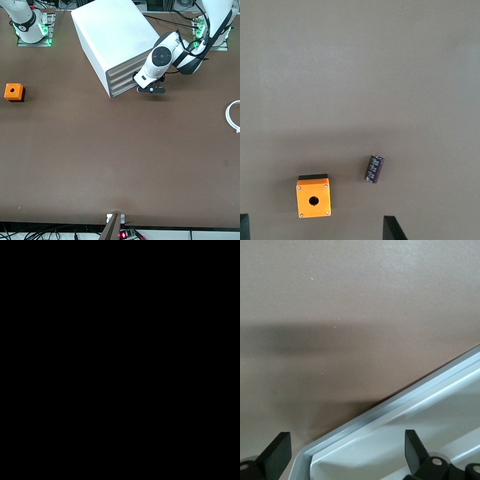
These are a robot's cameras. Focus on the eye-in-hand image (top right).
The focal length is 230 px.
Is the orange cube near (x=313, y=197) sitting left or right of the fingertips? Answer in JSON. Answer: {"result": "left"}
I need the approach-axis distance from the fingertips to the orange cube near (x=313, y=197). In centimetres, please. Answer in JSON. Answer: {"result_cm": 35.1}
